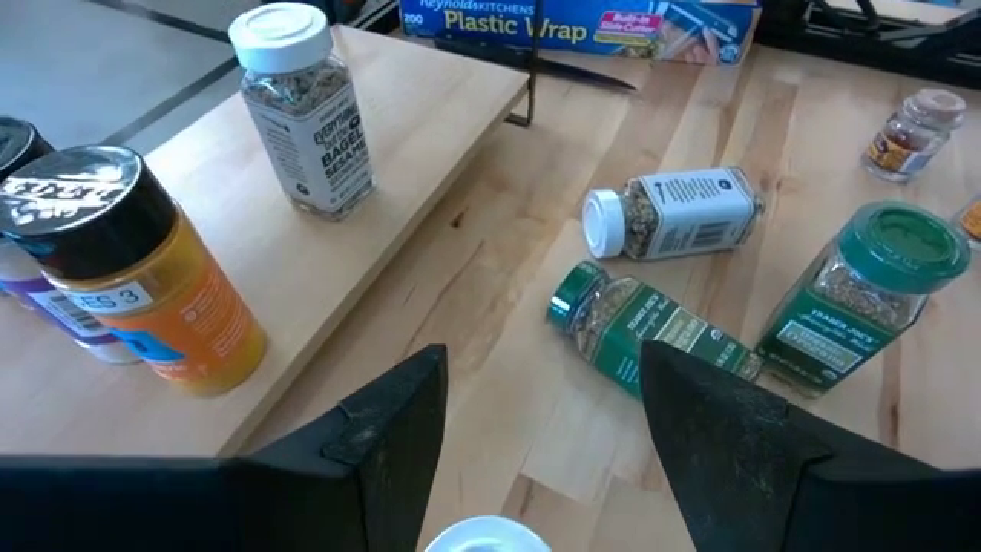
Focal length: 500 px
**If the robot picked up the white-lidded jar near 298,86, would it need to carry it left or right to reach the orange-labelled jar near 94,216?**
left

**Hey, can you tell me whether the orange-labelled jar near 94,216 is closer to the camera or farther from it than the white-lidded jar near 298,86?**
closer

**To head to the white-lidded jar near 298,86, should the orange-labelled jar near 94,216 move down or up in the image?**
up

